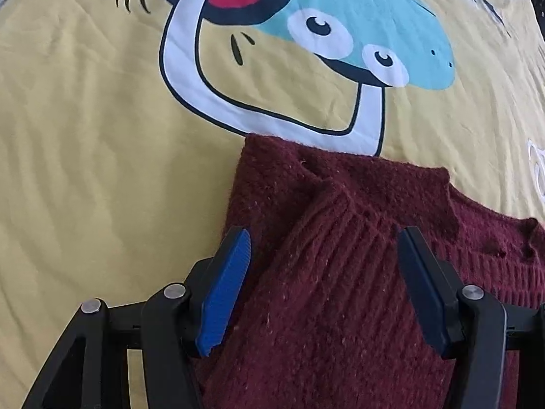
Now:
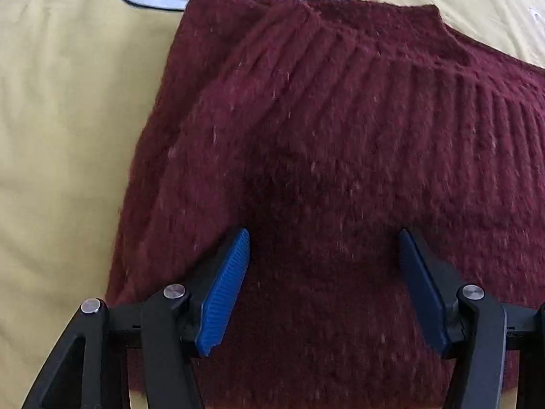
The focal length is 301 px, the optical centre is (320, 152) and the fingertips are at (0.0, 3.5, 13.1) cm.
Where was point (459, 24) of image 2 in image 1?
[462, 179]
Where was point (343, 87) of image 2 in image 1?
[364, 278]
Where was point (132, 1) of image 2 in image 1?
[178, 93]
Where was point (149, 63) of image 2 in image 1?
[197, 193]
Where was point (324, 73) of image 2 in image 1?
[352, 263]
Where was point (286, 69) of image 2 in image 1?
[326, 257]
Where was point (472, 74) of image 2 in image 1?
[456, 253]
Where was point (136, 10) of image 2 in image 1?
[182, 108]
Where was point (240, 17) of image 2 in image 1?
[293, 189]
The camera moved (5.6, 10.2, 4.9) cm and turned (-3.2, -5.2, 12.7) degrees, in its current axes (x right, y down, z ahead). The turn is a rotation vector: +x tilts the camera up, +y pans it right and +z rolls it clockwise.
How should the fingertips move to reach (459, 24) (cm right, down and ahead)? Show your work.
Same point in image 1: (462, 179)
Lens distortion: too large to triangulate
Depth ≈ 26.4 cm
Right of the camera ≈ 14.2 cm
Down from the camera ≈ -13.0 cm
From the fingertips = (right, down, depth) − fingertips = (14.2, -13.0, 26.4) − (0.0, 3.5, 13.1) = (14.2, -16.5, 13.3) cm
Is that point where the fingertips would close? no
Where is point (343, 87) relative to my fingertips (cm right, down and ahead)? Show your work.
Same point in image 1: (364, 278)
Lens distortion: too large to triangulate
Depth ≈ 14.7 cm
Right of the camera = (x − centre x) × depth ÷ focal length = (343 − 320) × 14.7 ÷ 301 = 1.1 cm
Down from the camera = (y − centre y) × depth ÷ focal length = (87 − 152) × 14.7 ÷ 301 = -3.2 cm
From the fingertips = (right, down, depth) − fingertips = (1.1, -3.2, 14.7) − (0.0, 3.5, 13.1) = (1.1, -6.7, 1.6) cm
Is that point where the fingertips would close? no
